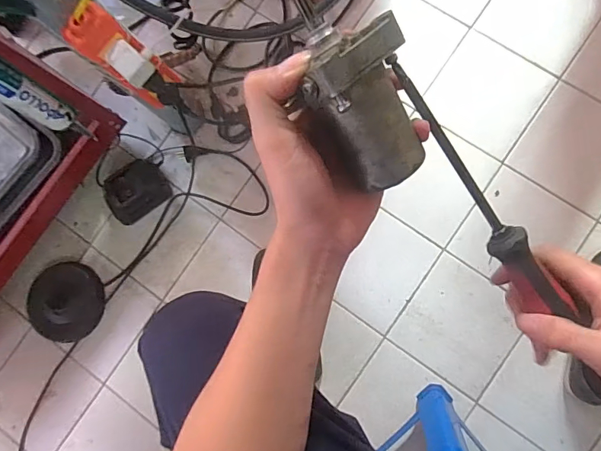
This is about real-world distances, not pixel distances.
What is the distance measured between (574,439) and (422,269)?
1.265 ft

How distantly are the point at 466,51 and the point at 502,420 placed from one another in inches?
27.45

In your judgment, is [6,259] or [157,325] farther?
[6,259]

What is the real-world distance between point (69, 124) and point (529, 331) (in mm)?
709

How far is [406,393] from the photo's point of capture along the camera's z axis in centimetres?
76.5

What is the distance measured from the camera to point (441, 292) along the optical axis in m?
0.778

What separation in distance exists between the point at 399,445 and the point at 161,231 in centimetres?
61.6

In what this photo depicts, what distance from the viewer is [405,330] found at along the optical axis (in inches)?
30.73

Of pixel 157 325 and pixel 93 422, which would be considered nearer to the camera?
pixel 157 325

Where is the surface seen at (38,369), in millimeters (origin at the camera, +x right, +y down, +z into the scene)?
(-503, 279, 865)

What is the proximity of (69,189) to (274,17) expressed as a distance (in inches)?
21.15

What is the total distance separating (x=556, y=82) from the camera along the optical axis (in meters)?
0.773

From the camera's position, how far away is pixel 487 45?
81.0 centimetres

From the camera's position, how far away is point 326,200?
0.827ft

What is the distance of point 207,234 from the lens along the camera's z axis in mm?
865

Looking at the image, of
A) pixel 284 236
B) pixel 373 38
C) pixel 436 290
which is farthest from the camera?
pixel 436 290

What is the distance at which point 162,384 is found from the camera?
14.29 inches

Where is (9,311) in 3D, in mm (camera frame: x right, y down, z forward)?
(-584, 176, 911)

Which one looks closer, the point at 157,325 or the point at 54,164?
the point at 157,325

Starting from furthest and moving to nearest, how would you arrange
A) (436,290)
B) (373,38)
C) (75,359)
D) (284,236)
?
(75,359) → (436,290) → (284,236) → (373,38)

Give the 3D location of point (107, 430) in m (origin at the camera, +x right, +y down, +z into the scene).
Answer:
(-0.367, 0.394, 0.843)

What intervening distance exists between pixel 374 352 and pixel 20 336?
0.709 meters

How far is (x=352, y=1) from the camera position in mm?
866
